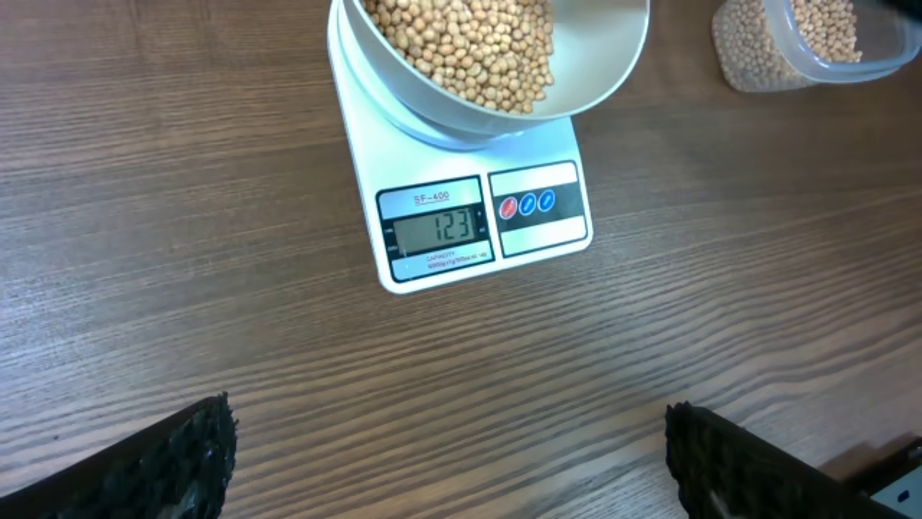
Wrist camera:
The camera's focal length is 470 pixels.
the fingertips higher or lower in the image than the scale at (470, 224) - Lower.
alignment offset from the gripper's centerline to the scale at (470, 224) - 0.4 centimetres right, 3.7 centimetres down.
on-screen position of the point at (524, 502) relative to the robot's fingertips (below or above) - Below.
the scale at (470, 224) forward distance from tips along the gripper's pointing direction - 20.3 centimetres.
